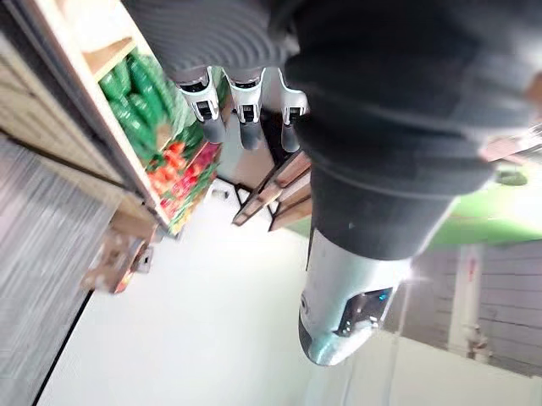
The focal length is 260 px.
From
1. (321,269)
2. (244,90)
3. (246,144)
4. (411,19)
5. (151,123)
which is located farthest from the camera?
(151,123)

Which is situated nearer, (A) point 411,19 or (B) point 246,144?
(A) point 411,19

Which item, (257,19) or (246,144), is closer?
(257,19)

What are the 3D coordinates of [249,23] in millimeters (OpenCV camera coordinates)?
(-8, -50, 68)

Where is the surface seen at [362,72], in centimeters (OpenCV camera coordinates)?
(1.7, -2.8, 5.2)

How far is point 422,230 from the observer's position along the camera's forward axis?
0.237ft

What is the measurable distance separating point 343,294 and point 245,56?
0.084m

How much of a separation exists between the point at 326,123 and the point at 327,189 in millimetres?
19

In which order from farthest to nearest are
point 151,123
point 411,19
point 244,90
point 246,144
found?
1. point 151,123
2. point 246,144
3. point 244,90
4. point 411,19

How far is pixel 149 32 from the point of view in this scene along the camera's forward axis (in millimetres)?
79

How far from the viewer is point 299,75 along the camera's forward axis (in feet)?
0.205

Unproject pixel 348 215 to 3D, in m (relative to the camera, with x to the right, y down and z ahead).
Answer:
(0.020, 0.001, 0.074)

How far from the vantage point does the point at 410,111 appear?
52 millimetres

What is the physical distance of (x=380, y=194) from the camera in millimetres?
66

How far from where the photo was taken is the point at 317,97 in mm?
62

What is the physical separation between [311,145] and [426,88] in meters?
0.029

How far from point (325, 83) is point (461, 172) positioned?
36 millimetres

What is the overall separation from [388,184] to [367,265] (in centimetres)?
3.0

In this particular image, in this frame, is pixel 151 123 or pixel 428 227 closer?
pixel 428 227

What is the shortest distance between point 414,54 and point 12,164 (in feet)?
4.660

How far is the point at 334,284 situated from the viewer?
8.9 cm

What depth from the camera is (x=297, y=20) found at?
58 millimetres

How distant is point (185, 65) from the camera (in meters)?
0.092
